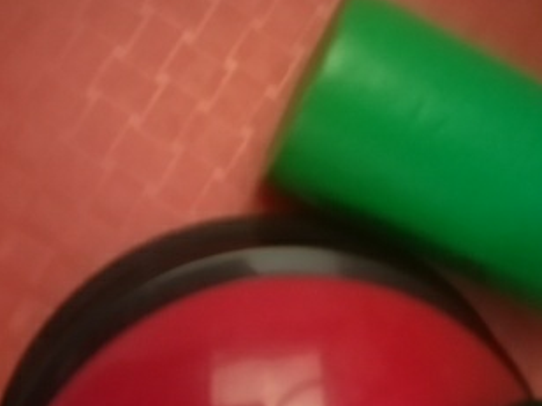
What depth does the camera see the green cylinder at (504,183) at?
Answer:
Around 7.2 centimeters
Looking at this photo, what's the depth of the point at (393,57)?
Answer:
Around 7.2 centimeters
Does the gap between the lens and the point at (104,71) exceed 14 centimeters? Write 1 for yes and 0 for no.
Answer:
0
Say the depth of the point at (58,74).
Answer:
Around 9.4 centimeters
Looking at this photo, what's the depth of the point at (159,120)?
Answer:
Around 9.5 centimeters
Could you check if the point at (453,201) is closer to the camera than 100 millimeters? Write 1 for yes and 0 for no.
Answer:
1
